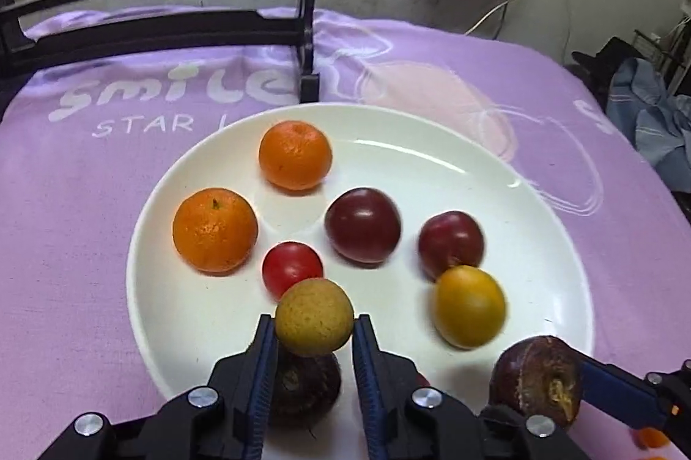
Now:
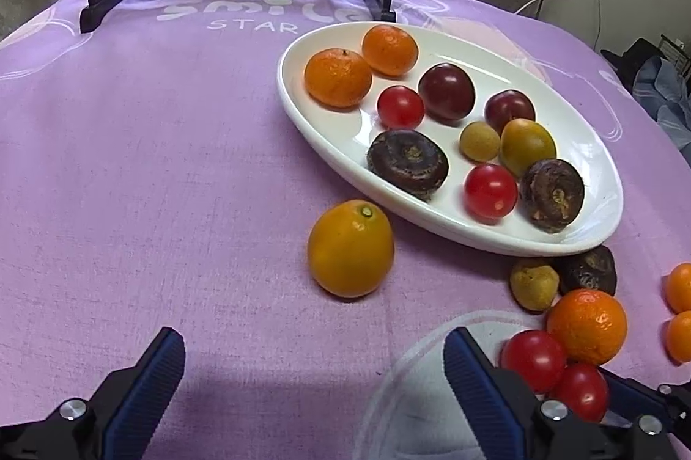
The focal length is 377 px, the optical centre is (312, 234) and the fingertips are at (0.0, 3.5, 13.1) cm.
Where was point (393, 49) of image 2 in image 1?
[295, 163]
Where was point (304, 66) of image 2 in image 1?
[175, 215]
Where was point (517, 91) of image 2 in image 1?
[460, 213]
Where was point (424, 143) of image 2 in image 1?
[306, 362]
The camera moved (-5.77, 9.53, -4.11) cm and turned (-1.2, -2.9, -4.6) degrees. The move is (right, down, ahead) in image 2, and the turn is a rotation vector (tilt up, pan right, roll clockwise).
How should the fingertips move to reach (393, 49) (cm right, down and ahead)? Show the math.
In image 1: (295, 163)
Lens distortion: too large to triangulate
Depth by eye ≈ 26.0 cm
Right of the camera ≈ 6.2 cm
Down from the camera ≈ -14.2 cm
Offset = (right, down, depth) − fingertips = (6.2, -14.2, 26.0) − (0.0, 3.5, 13.1) = (6.2, -17.7, 12.9) cm
Between the fingers? no
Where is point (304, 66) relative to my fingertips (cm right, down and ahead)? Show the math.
In image 1: (175, 215)
Lens distortion: too large to triangulate
Depth by eye ≈ 24.2 cm
Right of the camera ≈ -0.6 cm
Down from the camera ≈ -11.7 cm
Offset = (right, down, depth) − fingertips = (-0.6, -11.7, 24.2) − (0.0, 3.5, 13.1) = (-0.6, -15.2, 11.1) cm
Between the fingers? no
